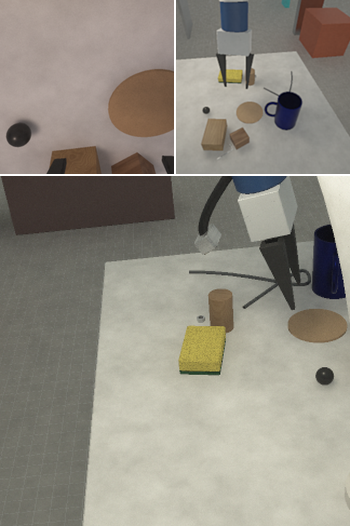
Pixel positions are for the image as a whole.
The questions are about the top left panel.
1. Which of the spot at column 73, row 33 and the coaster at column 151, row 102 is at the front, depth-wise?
The spot at column 73, row 33, by the look of it.
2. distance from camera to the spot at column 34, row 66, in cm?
The depth is 19.1 centimeters.
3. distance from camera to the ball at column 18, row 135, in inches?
Around 8.4 inches.
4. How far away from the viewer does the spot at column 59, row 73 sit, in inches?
I'd estimate 7.7 inches.
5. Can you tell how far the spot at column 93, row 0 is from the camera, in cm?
About 15.6 centimeters.
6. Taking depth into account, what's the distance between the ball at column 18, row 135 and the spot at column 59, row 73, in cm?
7.8 centimeters
